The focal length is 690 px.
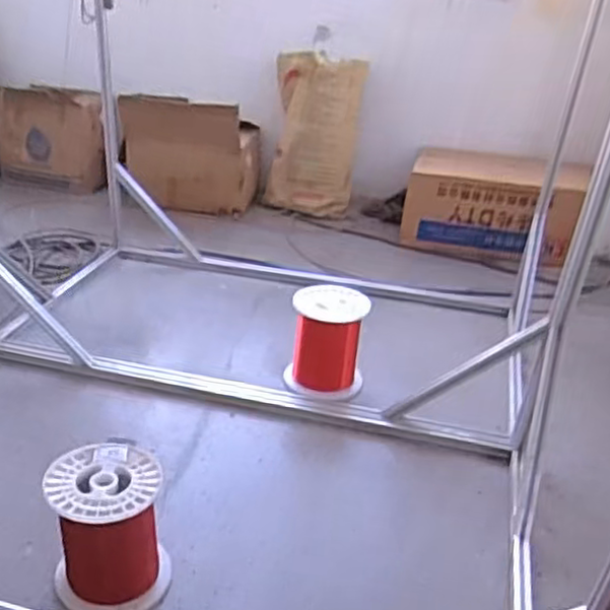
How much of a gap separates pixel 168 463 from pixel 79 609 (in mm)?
449

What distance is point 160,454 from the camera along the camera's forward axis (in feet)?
5.032

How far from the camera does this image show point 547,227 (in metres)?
2.181

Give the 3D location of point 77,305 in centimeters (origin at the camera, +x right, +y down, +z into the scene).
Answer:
(-69.2, 1.6, 206.9)

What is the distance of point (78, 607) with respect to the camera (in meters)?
1.103

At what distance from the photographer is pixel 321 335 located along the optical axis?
5.831ft

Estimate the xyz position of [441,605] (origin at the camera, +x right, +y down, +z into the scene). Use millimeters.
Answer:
(243, 544, 1184)

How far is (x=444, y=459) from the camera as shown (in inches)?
62.57

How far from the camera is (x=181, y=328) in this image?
2083mm

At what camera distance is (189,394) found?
1.732 m

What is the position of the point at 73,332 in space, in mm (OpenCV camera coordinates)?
(-652, 90, 1901)

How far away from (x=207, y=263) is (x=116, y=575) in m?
1.531

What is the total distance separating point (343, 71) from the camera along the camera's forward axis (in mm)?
2874

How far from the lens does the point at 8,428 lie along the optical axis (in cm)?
163.8

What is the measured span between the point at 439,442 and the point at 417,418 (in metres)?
0.076
